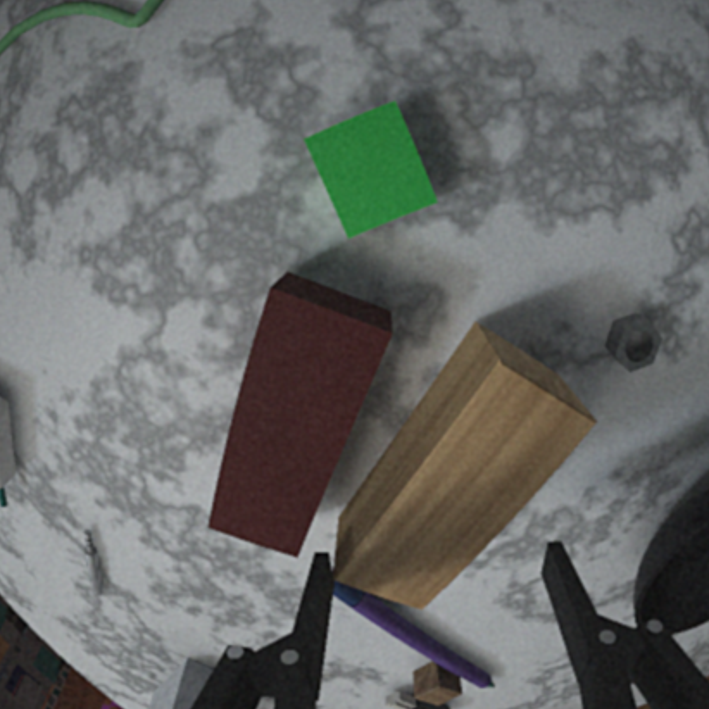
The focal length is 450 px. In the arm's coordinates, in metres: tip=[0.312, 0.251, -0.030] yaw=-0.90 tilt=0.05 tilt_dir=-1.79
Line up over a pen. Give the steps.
Pen: pixel (411, 633)
Going straight down, the gripper lands at: (432, 516)
Error right in the image ≈ -0.010 m
Error up in the image ≈ -0.069 m
Image right, in the arm's axes = (cos(yaw), sin(yaw)) = (cos(-0.90), sin(-0.90)) = (0.622, -0.783)
Image up, in the arm's axes = (-sin(yaw), cos(yaw)) = (0.783, 0.622)
Move = error right × image right + error up × image up = -0.010 × (0.622, -0.783) + (-0.069) × (0.783, 0.622) = (-0.060, -0.035) m
Target = tip + move = (0.312, 0.251) + (-0.060, -0.035) = (0.252, 0.216) m
Distance to move = √((-0.060)² + (-0.035)²) = 0.069 m
Lined up before moving (within 0.02 m)? 0.069 ≥ 0.02, so no
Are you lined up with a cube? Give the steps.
Cube: pixel (435, 683)
Going straight down, the gripper lands at: (432, 516)
Error right in the image ≈ 0.001 m
Error up in the image ≈ -0.109 m
Image right, in the arm's axes = (cos(yaw), sin(yaw)) = (cos(-0.90), sin(-0.90)) = (0.622, -0.783)
Image up, in the arm's axes = (-sin(yaw), cos(yaw)) = (0.783, 0.622)
Move = error right × image right + error up × image up = 0.001 × (0.622, -0.783) + (-0.109) × (0.783, 0.622) = (-0.085, -0.069) m
Target = tip + move = (0.312, 0.251) + (-0.085, -0.069) = (0.227, 0.182) m
Distance to move = √((-0.085)² + (-0.069)²) = 0.109 m
Lined up (within 0.02 m)? 0.109 ≥ 0.02, so no
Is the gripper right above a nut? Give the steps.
Nut: pixel (642, 347)
Going straight down, the gripper lands at: (432, 516)
Error right in the image ≈ 0.071 m
Error up in the image ≈ 0.067 m
Image right, in the arm's axes = (cos(yaw), sin(yaw)) = (cos(-0.90), sin(-0.90)) = (0.622, -0.783)
Image up, in the arm's axes = (-sin(yaw), cos(yaw)) = (0.783, 0.622)
Move = error right × image right + error up × image up = 0.071 × (0.622, -0.783) + 0.067 × (0.783, 0.622) = (0.097, -0.014) m
Target = tip + move = (0.312, 0.251) + (0.097, -0.014) = (0.409, 0.237) m
Distance to move = √(0.097² + (-0.014)²) = 0.098 m
Lined up (within 0.02 m)? 0.098 ≥ 0.02, so no
